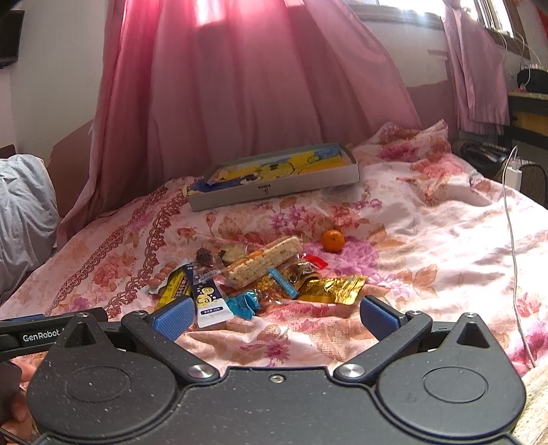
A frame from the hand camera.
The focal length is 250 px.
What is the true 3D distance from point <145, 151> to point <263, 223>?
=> 603 mm
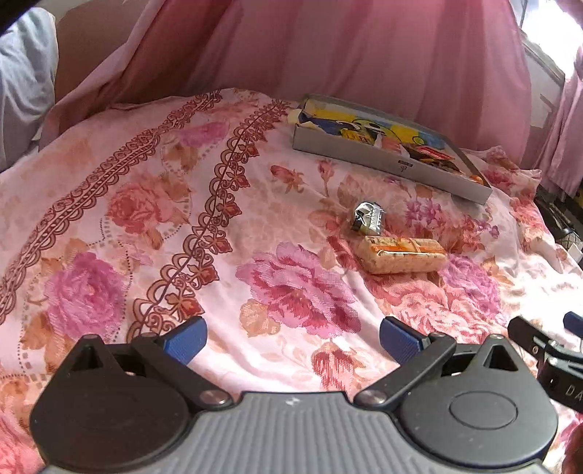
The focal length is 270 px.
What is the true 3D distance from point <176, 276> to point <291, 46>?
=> 647 mm
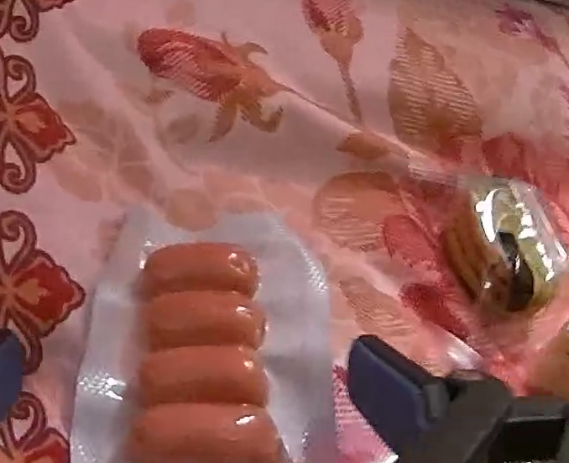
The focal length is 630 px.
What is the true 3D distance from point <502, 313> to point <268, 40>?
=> 123 mm
